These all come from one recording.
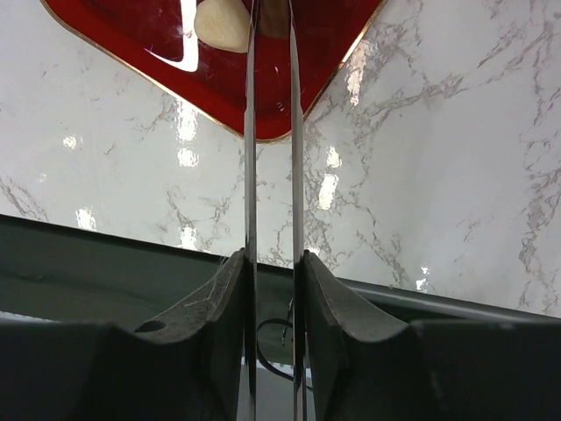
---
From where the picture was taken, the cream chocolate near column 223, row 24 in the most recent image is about 18.1 centimetres away.
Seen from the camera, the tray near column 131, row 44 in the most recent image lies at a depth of 20.4 centimetres.
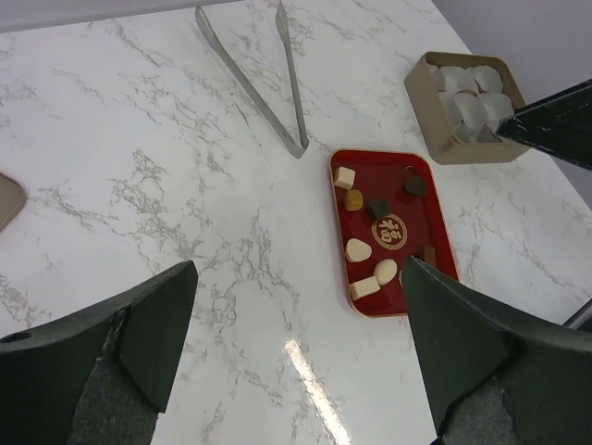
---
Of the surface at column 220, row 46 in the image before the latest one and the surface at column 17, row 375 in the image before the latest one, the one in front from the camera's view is the surface at column 17, row 375 in the image before the latest one.
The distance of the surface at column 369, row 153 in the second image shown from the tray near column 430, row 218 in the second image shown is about 13.2 centimetres.
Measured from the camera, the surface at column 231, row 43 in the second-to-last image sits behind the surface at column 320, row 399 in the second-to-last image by 10.2 centimetres.
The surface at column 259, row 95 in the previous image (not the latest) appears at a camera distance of 21.5 centimetres.
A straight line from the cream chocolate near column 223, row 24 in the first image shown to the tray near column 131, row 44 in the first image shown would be 6.3 centimetres long.
